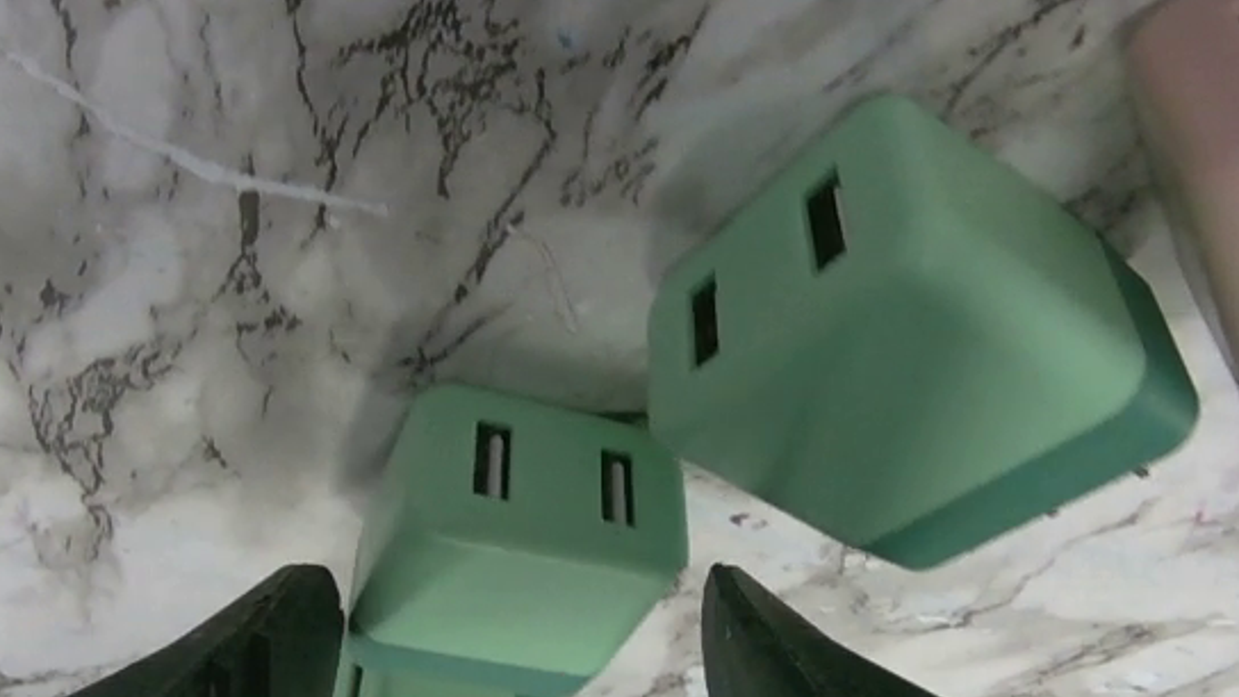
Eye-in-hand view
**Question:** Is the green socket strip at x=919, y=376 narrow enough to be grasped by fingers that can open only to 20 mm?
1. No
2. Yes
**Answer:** 1

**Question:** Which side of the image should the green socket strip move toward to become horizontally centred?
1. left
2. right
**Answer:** 1

